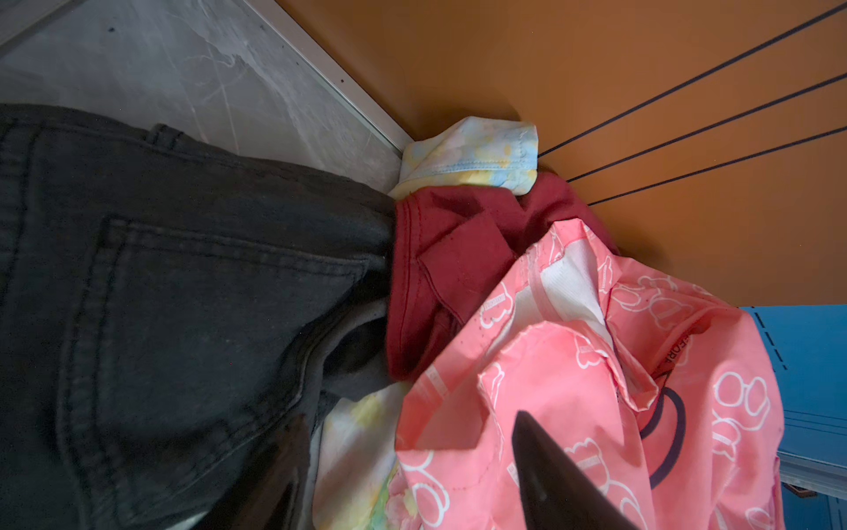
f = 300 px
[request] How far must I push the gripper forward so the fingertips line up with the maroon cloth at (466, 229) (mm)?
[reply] 105
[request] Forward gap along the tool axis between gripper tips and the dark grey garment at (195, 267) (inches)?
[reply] 1.8
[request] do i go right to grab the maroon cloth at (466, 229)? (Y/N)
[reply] Y
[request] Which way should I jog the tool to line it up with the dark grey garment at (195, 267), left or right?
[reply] left
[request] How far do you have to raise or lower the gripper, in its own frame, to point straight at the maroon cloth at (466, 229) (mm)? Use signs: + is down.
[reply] -24
